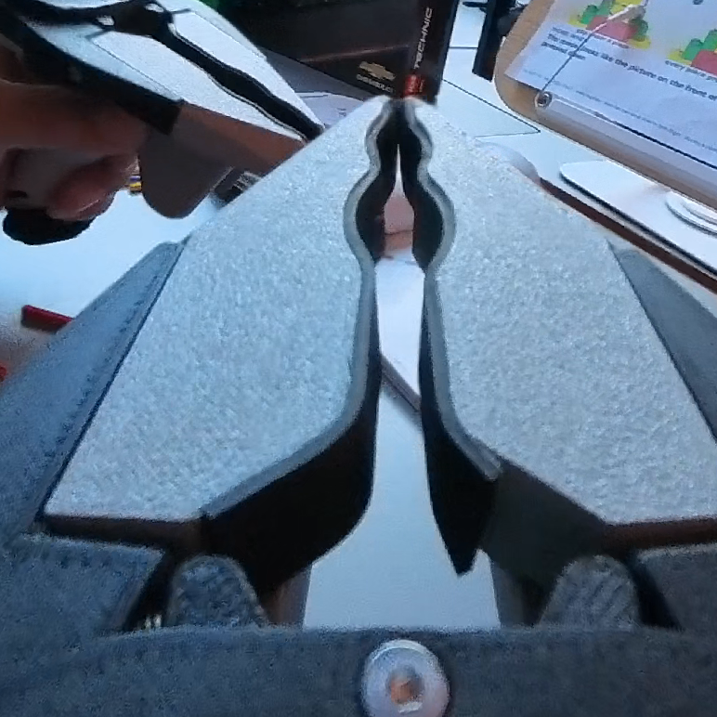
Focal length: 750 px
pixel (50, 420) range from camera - 0.08 metres.
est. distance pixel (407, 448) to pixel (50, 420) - 0.24 metres.
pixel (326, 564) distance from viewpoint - 0.26 metres.
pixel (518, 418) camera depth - 0.08 metres.
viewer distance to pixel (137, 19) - 0.28 metres.
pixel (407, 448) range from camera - 0.31 metres.
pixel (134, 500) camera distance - 0.07 metres.
